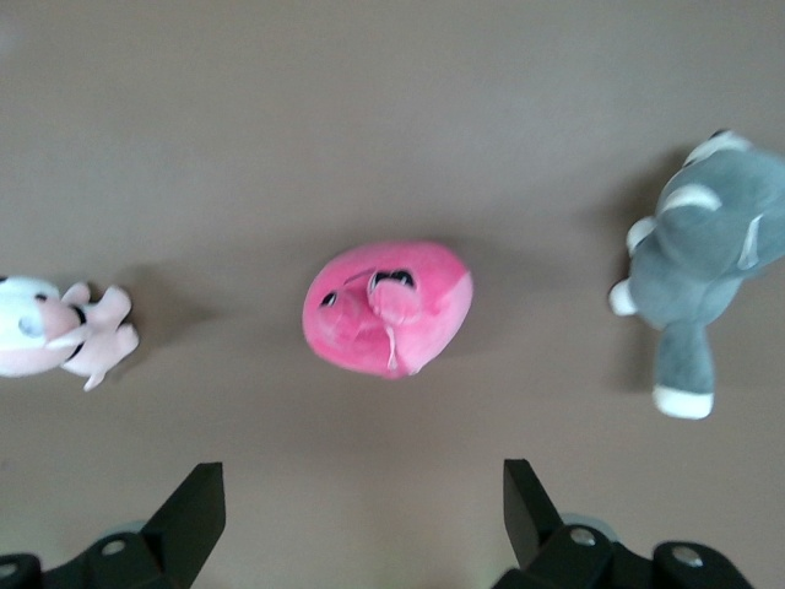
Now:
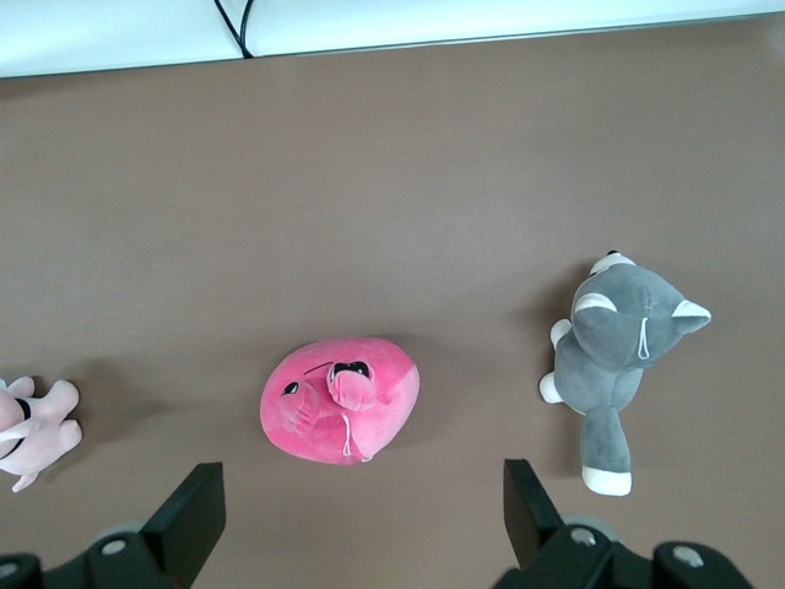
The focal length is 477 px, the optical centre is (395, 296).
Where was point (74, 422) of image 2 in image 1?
[130, 327]
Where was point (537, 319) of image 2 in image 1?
[614, 218]
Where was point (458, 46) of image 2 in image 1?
out of view
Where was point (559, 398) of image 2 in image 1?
[633, 309]
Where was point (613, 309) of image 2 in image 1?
[714, 208]
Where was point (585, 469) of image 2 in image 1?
[657, 389]
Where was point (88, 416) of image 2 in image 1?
[143, 321]
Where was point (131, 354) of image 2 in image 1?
[175, 260]
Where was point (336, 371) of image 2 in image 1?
[377, 281]
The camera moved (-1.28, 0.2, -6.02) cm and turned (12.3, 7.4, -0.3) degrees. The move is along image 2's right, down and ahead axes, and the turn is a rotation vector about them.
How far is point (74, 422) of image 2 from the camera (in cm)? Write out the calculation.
In image 1: (130, 327)
Lens distortion: small
With the camera's turn undone = (130, 327) rotated by (-12.3, -7.4, 0.3) degrees = (29, 439)
Shift in x = 29 - 74 = -45 px
Pixels from centre = 29 - 395 = -366 px
Depth = (focal length * move right - pixels from centre * move ahead) / shift = (477 * (-1.28) - (-366) * (-6.02)) / (-45) = (-610.56 - 2203.32) / (-45) = -2813.88 / (-45) = 62.5 cm
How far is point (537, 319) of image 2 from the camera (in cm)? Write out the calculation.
In image 1: (614, 218)
Lens distortion: small
With the camera's turn undone = (614, 218) rotated by (-12.3, -7.4, 0.3) degrees = (541, 323)
Shift in x = 541 - 537 = 4 px, too small to triangulate
Depth: about 63.7 cm
